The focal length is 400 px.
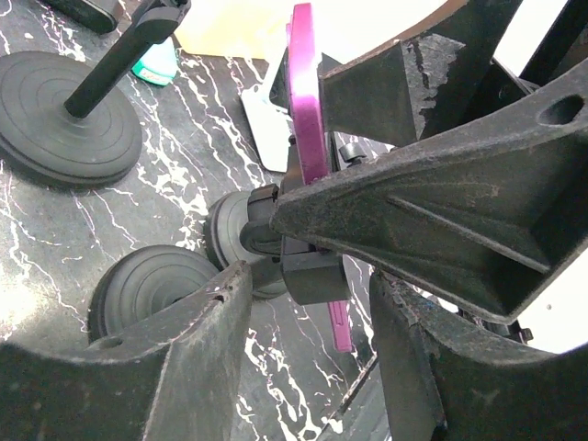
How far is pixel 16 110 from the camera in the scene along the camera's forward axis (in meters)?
0.27

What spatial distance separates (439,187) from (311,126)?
0.04m

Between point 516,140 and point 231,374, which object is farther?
point 231,374

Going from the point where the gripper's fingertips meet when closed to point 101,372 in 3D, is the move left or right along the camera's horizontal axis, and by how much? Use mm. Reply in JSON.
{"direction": "left", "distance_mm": 28}

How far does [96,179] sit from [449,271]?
26.9 centimetres

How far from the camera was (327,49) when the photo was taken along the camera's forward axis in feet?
1.41

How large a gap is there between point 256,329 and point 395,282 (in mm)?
267

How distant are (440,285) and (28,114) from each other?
288 mm

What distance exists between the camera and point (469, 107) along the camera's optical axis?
0.574ft

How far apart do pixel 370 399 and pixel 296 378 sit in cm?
11.6

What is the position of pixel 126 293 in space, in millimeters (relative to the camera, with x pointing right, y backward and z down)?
(-115, -279, 51)

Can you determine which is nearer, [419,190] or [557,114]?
[557,114]

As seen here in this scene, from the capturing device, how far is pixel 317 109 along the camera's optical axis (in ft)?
0.34

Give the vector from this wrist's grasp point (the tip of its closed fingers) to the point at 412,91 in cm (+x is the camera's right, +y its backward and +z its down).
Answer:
(4.7, -2.4, -7.6)

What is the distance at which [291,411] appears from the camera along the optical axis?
354mm

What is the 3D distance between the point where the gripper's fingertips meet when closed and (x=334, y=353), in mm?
305

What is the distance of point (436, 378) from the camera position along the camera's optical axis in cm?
6.5

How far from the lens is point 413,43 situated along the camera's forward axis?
0.16 m

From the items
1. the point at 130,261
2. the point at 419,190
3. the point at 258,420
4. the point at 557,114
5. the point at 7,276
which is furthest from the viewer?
the point at 258,420

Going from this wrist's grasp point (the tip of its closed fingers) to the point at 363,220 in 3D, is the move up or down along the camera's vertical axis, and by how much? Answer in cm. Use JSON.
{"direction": "up", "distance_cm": 1.9}

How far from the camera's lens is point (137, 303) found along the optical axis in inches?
11.09

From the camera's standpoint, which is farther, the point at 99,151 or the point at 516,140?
the point at 99,151

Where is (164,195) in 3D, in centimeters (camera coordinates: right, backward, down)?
(-11.2, -35.3, -2.2)

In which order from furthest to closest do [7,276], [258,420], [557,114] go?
[258,420], [7,276], [557,114]

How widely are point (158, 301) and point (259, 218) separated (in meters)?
0.16

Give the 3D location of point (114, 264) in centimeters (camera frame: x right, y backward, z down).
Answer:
(-13.1, -29.6, 3.2)

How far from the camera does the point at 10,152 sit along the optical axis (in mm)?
266
